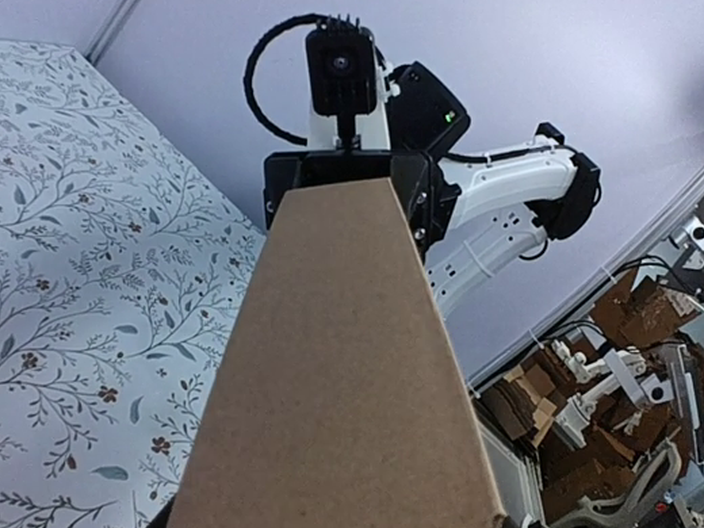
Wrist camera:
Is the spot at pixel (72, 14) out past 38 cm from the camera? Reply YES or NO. YES
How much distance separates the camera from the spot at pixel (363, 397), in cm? 8.0 cm
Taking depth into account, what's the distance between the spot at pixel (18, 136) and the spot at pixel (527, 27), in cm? 78.2 cm
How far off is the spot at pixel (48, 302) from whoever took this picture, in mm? 357 mm
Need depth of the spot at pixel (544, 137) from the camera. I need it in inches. 19.5 in
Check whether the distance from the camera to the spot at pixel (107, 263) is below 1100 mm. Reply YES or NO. YES
